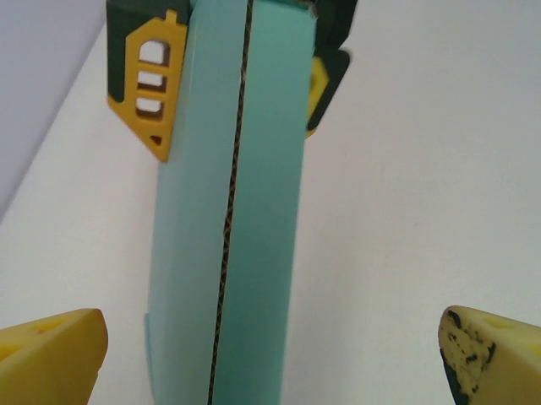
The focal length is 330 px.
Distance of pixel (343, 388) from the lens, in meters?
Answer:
0.221 m
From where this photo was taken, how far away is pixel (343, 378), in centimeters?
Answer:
22.3 cm
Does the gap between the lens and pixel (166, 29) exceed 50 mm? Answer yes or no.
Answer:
yes
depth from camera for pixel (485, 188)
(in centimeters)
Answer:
23.6 cm
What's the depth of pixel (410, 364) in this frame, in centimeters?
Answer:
21.2 cm
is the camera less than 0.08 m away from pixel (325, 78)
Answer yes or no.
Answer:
no
